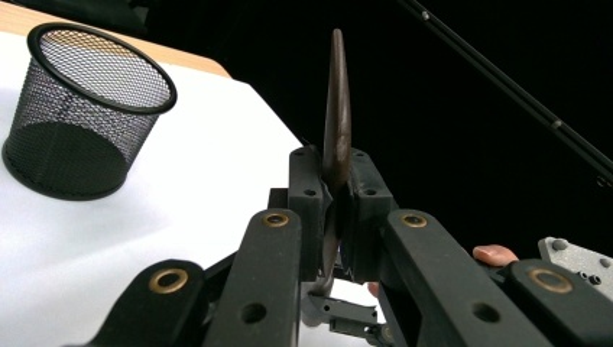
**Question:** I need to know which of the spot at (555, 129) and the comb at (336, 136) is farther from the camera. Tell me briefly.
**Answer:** The spot at (555, 129) lies farther out.

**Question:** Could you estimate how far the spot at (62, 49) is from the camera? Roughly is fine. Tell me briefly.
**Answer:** Maybe 0.21 metres.

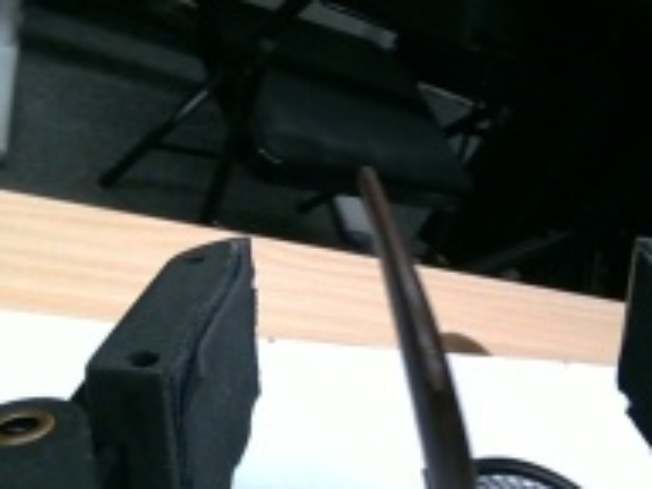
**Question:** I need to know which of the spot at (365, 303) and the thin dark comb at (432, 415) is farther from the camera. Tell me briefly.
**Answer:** The spot at (365, 303) lies farther out.

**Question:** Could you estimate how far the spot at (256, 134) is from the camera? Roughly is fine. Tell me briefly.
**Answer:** Maybe 0.98 metres.

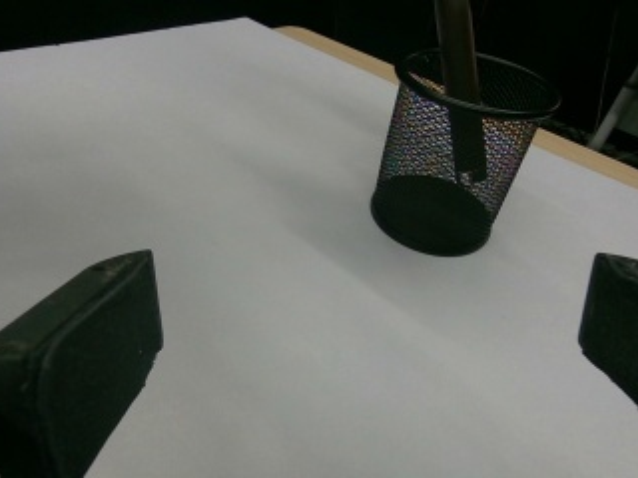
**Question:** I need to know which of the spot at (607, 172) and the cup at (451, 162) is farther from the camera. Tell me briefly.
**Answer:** The spot at (607, 172) lies farther out.

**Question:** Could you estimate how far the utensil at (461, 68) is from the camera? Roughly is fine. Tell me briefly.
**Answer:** Maybe 0.23 metres.

